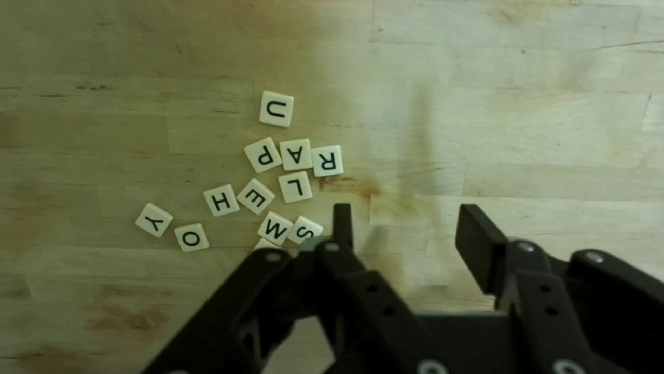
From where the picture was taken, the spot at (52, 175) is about 0.249m away.
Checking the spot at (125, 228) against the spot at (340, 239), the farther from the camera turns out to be the spot at (125, 228).
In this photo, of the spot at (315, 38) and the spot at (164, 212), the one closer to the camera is the spot at (315, 38).
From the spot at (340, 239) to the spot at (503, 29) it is 0.166m.
